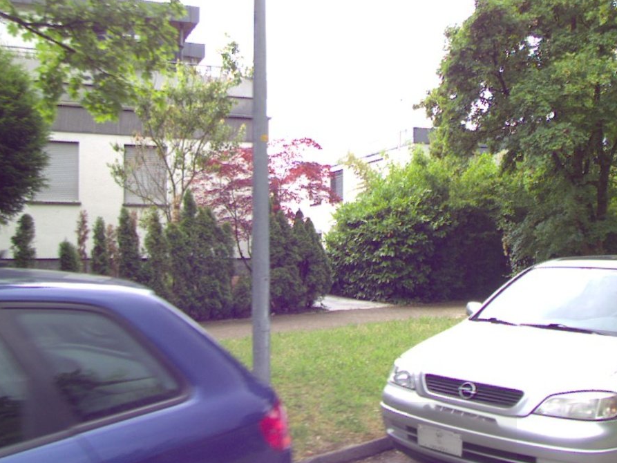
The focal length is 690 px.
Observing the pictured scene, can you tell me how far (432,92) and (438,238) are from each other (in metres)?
3.81

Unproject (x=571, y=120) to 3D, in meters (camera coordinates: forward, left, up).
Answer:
(11.53, -4.31, 1.75)

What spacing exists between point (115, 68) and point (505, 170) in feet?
38.3

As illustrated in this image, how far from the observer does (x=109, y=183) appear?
56.4 feet

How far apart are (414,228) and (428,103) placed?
3068 mm

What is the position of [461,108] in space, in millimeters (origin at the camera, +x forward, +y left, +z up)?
(13131, -2872, 2235)

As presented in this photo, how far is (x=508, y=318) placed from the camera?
508cm

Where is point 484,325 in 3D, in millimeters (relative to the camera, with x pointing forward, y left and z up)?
(4943, -1246, -645)

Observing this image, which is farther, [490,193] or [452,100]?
[490,193]

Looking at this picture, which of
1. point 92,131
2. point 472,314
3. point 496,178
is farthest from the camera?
point 496,178

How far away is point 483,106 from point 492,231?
192 inches

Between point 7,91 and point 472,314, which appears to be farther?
point 7,91

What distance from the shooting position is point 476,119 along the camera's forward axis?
15605mm

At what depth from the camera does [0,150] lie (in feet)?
32.9

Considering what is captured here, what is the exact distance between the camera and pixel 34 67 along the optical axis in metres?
7.31

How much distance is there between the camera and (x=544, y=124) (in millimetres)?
11780

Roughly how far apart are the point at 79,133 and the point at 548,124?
1103 centimetres

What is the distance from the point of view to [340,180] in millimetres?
31201

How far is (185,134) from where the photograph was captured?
17.9 m

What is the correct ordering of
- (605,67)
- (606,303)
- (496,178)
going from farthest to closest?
(496,178)
(605,67)
(606,303)

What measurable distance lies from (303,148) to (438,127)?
301 centimetres

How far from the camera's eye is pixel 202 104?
1344 centimetres

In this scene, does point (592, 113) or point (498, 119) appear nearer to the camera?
point (592, 113)
